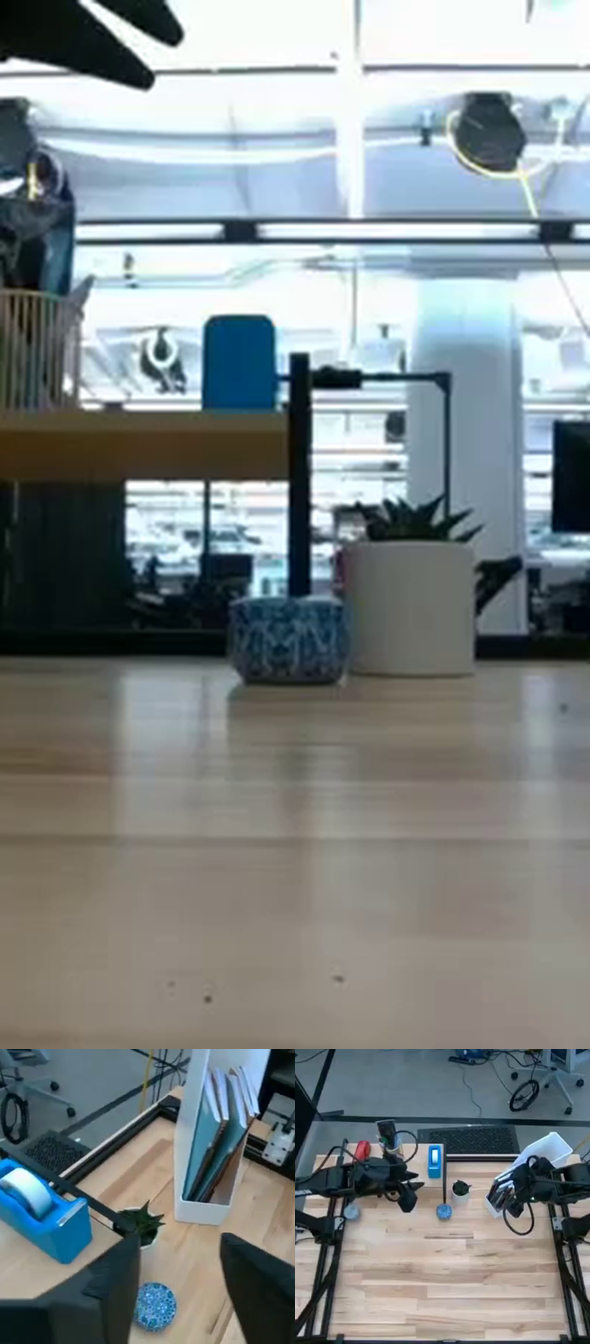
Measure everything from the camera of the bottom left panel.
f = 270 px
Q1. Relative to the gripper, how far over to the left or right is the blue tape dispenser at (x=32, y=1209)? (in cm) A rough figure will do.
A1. I'd say 13 centimetres to the left.

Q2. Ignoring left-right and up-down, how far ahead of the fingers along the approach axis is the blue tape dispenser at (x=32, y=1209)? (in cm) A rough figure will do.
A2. 14 centimetres from the fingertips.

